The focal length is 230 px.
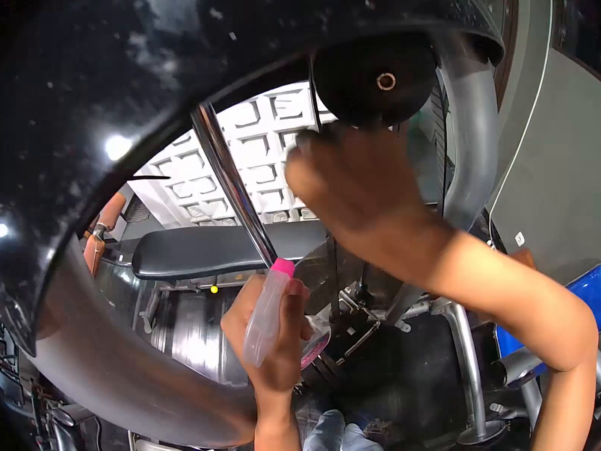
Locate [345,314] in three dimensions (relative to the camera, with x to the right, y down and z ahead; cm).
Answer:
(14.7, 29.5, 71.8)

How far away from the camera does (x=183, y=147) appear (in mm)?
1149

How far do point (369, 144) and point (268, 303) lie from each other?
129 millimetres

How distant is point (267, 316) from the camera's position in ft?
0.525

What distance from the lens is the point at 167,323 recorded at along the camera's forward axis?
1354 mm

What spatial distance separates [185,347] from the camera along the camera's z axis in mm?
1217

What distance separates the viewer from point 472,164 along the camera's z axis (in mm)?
310

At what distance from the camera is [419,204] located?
0.126 m

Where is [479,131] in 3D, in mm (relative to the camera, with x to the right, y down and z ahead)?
(284, -156, 265)

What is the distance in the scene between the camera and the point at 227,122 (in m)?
1.036

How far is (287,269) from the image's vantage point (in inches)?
7.22

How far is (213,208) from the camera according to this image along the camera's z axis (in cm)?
156.1

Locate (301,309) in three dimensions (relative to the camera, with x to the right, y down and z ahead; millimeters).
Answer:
(0, 63, 166)
